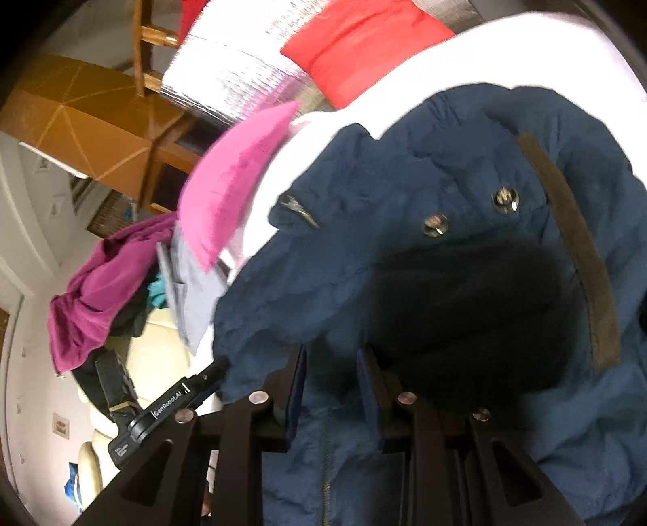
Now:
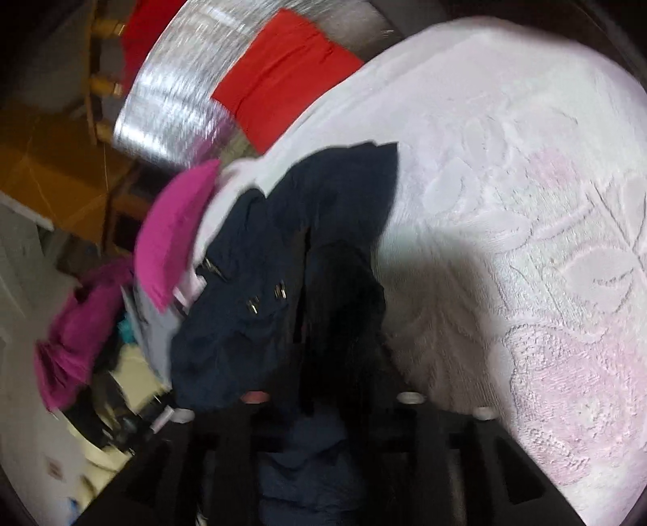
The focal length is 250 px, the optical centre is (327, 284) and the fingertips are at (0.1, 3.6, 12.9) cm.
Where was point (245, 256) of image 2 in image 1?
[358, 194]
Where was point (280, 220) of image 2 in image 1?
[427, 147]
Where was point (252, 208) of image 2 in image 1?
[364, 142]
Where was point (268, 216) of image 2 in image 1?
[400, 146]
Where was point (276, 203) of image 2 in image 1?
[412, 131]
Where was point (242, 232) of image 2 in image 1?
[352, 166]
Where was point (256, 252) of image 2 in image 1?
[385, 184]
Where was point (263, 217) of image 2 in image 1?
[391, 147]
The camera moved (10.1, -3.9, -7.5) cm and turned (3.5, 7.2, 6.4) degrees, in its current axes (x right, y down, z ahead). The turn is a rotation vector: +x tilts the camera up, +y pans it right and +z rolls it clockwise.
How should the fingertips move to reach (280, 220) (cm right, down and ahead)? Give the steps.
Match in image 1: (427, 147)
Lens distortion: too large to triangulate
Depth by eye ≈ 26.4 cm
Right of the camera ≈ -5.1 cm
Down from the camera ≈ -7.0 cm
From the fingertips = (right, down, depth) − fingertips = (-5.1, -7.0, 26.4) − (0.1, 3.6, 12.9) = (-5.2, -10.6, 13.5) cm
Between the fingers? no
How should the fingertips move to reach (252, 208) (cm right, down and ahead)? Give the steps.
Match in image 1: (364, 142)
Lens distortion: too large to triangulate
Depth by eye ≈ 32.7 cm
Right of the camera ≈ -10.5 cm
Down from the camera ≈ -10.6 cm
From the fingertips = (right, down, depth) − fingertips = (-10.5, -10.6, 32.7) − (0.1, 3.6, 12.9) = (-10.6, -14.2, 19.8) cm
Between the fingers? no
